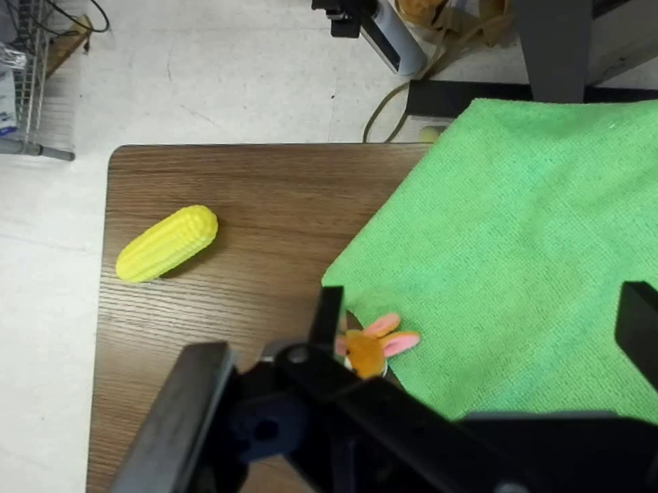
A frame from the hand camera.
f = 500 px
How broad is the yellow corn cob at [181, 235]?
Somewhere near 0.033 meters.
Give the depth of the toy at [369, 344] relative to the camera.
0.309 meters from the camera.
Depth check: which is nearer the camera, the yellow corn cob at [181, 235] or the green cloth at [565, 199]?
Going with the green cloth.
